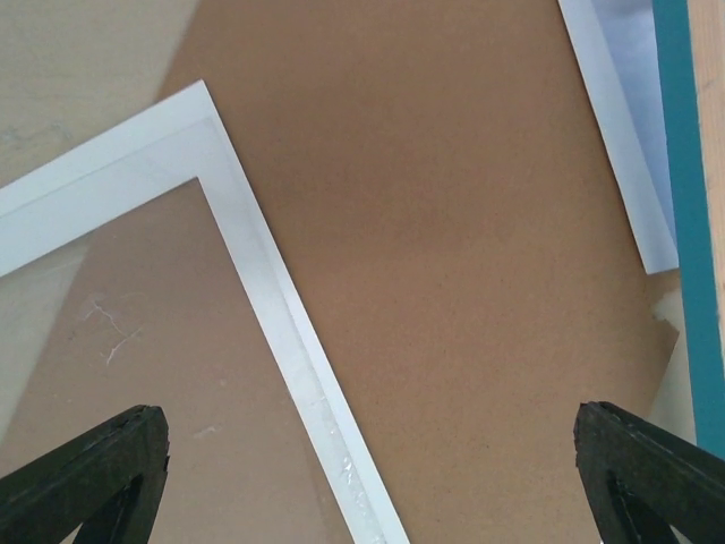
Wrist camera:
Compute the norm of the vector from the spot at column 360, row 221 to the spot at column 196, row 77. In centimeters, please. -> 12.9
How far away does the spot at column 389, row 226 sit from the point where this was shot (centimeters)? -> 23.3
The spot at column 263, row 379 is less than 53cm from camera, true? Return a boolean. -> true
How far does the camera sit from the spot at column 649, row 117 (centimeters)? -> 22.3
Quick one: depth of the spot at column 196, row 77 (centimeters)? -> 25.4
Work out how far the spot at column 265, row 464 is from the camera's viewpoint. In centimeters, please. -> 23.0
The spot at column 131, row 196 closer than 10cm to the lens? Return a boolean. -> false
